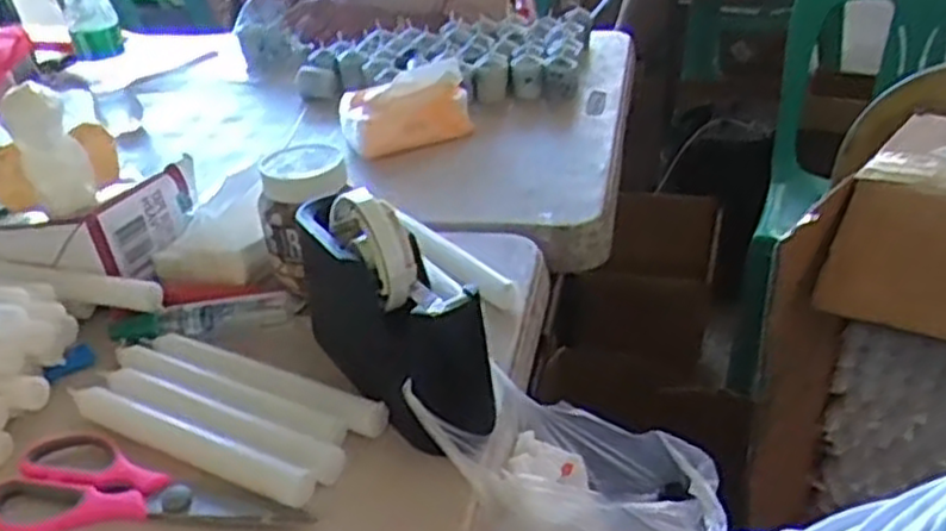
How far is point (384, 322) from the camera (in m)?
0.533
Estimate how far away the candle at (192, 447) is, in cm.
55.2
